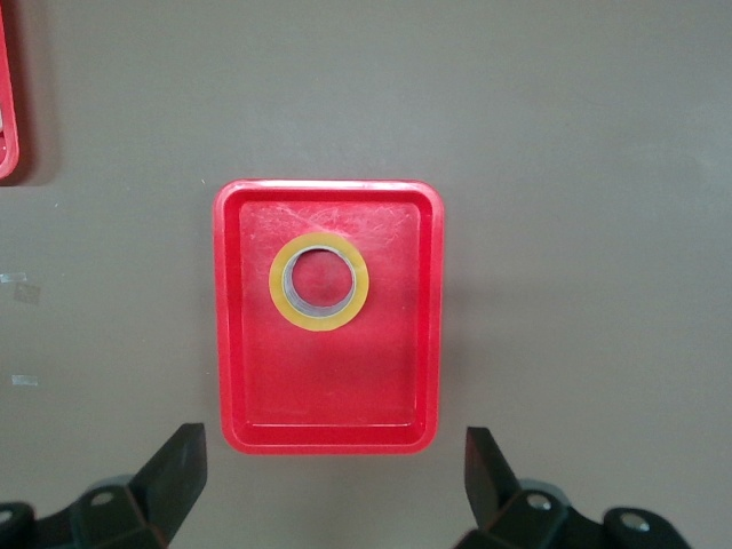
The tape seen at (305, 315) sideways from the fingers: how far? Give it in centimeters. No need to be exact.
Maybe 6 centimeters left.

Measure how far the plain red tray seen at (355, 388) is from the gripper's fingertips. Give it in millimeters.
Close to 410 millimeters.

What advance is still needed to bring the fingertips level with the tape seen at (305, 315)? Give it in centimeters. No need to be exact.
33 centimeters.

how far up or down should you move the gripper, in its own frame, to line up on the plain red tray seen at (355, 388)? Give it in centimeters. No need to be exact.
You'd move 13 centimeters down.

